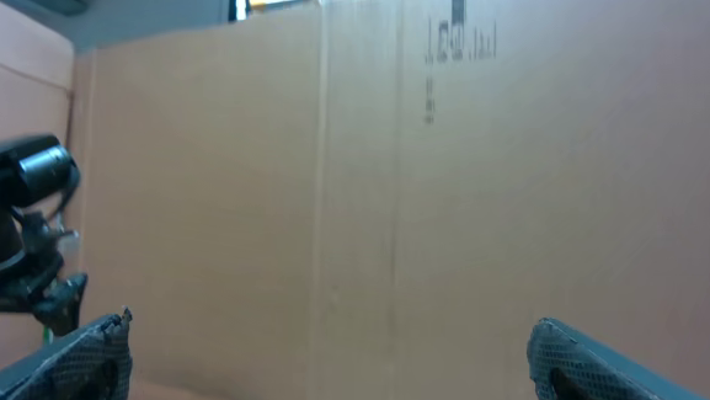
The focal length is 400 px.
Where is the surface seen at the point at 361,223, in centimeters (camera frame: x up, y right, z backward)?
(-3.9, 1.0, -67.3)

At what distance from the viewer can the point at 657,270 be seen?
0.535 meters

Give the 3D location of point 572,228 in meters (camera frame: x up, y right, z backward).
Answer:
(-0.039, 0.303, -0.567)

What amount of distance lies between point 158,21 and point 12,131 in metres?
1.362

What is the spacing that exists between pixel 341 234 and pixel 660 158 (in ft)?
1.520

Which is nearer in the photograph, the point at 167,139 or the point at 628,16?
the point at 628,16

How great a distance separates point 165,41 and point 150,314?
58.4 centimetres

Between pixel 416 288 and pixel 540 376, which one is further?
pixel 416 288

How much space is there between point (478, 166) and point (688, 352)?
1.149 feet

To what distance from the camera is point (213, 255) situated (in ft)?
2.554

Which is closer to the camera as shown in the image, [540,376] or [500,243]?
[540,376]

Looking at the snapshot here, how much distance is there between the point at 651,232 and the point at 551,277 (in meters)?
0.136

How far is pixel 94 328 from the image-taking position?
0.080 metres

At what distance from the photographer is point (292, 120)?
71.9cm

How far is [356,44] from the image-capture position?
67.5 centimetres

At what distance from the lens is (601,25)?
21.88 inches

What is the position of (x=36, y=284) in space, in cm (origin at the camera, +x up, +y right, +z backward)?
(-9.0, -33.6, -40.6)

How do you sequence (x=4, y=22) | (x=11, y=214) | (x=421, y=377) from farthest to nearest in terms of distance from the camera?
1. (x=4, y=22)
2. (x=421, y=377)
3. (x=11, y=214)

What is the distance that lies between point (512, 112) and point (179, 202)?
650mm

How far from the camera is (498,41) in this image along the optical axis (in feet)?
1.967

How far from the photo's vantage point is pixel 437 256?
629 mm

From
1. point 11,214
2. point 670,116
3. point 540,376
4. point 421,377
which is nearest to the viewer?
point 540,376

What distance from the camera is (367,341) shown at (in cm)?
66.3
